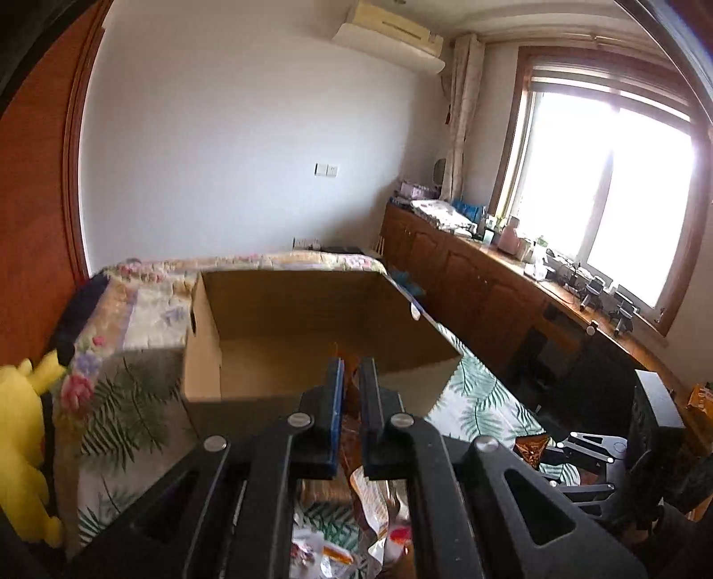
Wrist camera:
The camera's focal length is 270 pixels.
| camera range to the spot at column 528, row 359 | 1.31 metres. |
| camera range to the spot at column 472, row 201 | 1.92 metres. |
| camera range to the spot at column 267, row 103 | 1.48 metres. |
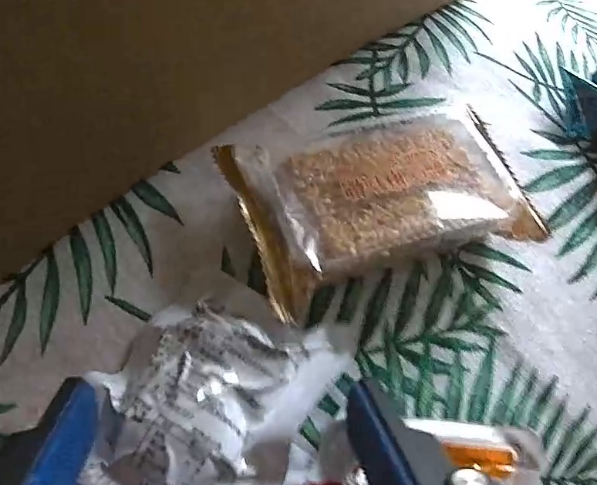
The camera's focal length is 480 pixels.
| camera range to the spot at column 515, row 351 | 0.15 metres. |
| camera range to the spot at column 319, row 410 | 0.13 metres. |
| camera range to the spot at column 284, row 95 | 0.19 metres. |
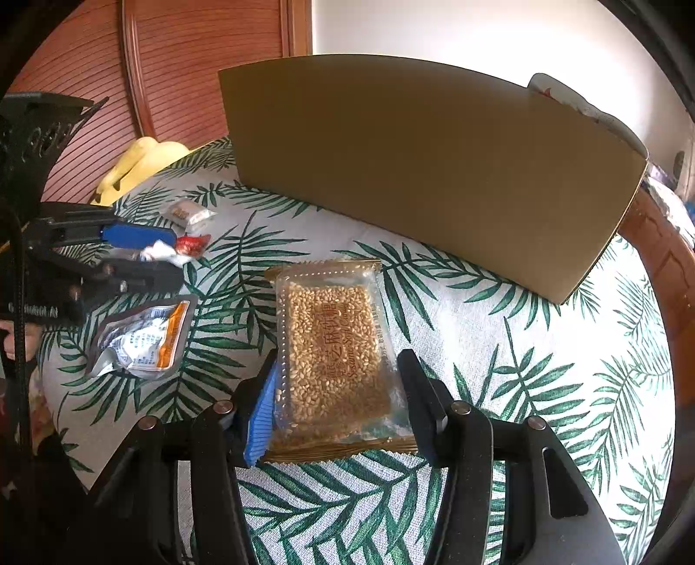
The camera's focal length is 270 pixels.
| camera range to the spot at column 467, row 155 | 0.12 metres. |
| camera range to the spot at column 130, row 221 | 0.22 metres. |
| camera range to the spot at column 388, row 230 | 0.19 metres. |
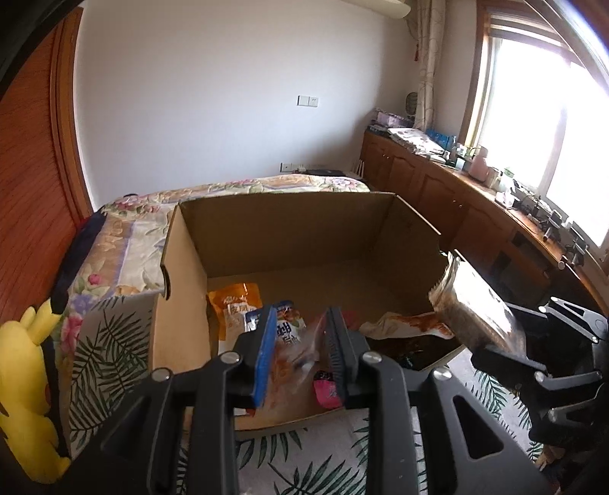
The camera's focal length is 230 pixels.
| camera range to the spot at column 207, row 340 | 0.24 metres. |
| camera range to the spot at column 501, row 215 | 0.90 metres. |
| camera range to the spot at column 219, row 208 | 0.27 metres. |
